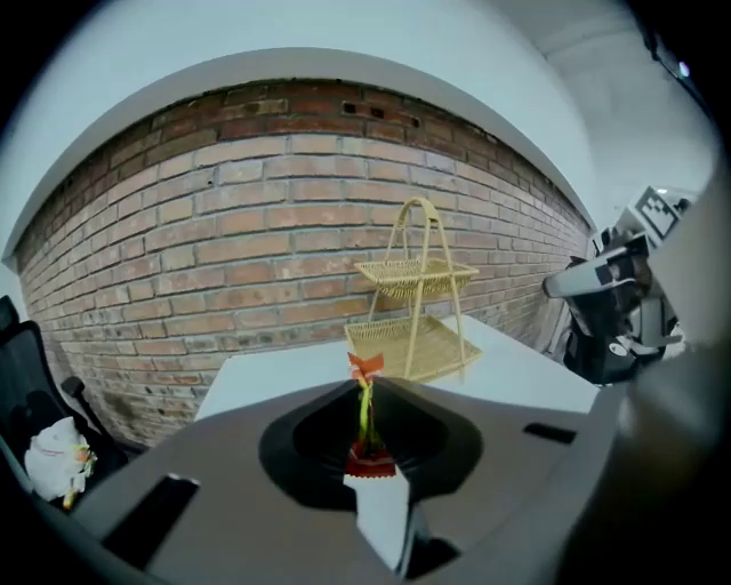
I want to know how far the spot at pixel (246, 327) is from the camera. 39.1 cm
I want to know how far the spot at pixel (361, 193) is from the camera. 39.2 cm
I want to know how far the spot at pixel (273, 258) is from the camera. 37.4 cm
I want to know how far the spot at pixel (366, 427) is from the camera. 9.0 cm
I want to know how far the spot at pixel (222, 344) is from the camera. 38.0 cm
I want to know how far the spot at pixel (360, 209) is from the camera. 40.2 cm
